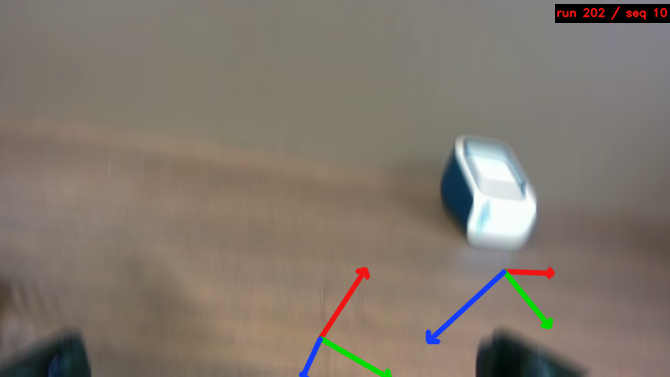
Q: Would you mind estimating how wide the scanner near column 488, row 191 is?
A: 4.8 in
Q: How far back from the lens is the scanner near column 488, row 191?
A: 19.8 in
